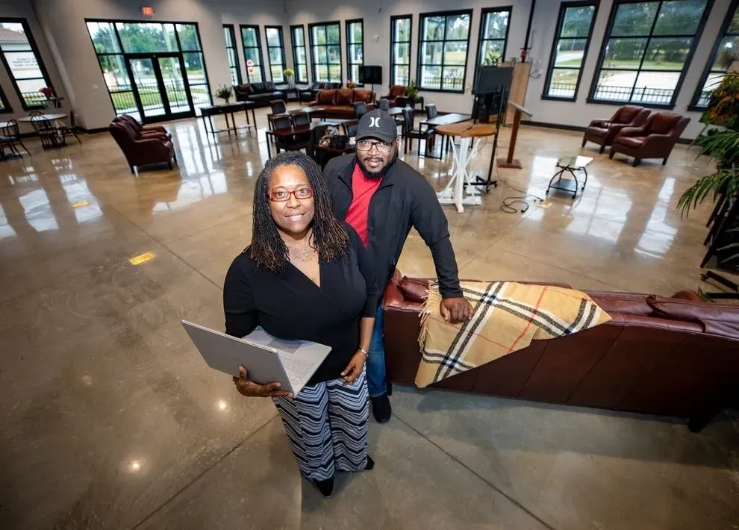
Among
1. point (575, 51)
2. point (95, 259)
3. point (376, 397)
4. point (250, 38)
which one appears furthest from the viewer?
point (250, 38)

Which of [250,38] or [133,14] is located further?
[250,38]

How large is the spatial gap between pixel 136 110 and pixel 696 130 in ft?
49.1

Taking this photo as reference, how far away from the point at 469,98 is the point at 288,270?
11.4 meters

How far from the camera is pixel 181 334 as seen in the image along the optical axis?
2.68 m

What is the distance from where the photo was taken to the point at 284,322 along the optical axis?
1158mm

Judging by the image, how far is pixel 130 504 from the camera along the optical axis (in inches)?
66.0

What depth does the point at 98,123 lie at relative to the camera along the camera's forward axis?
9781 millimetres

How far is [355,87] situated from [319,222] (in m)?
13.0

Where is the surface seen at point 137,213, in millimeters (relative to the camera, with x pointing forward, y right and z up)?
(4895, -3350, 750)

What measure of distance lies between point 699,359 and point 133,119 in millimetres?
9035

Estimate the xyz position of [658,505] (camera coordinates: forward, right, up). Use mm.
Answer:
(1634, 1395, -1161)

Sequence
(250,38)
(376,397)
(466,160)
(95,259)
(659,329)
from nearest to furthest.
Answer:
(659,329) → (376,397) → (95,259) → (466,160) → (250,38)

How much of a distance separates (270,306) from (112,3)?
12.9 metres

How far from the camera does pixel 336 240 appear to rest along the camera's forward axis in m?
1.20

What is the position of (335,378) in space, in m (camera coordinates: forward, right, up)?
(1.37, -0.14, -0.46)

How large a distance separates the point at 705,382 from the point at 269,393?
2.12 metres

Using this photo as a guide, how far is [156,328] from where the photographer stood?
2.77 m

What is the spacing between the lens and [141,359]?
8.15ft

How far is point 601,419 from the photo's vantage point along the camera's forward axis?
2.03 metres

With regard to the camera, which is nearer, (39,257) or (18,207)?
(39,257)

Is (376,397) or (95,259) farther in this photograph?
(95,259)

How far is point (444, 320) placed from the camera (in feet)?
5.49
